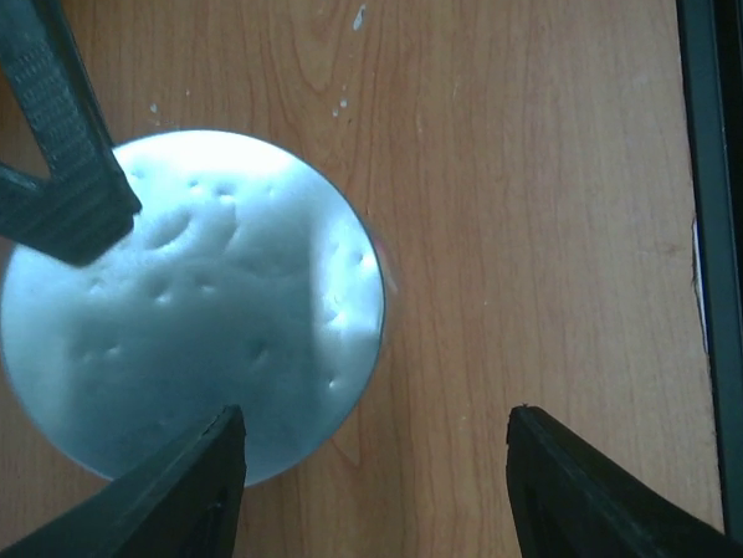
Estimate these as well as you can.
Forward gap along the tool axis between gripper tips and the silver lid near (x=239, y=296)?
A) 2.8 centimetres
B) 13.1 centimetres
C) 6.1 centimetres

A

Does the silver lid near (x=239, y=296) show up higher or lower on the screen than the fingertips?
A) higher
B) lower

A

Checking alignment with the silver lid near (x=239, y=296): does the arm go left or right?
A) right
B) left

B

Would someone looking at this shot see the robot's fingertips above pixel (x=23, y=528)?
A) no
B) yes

B

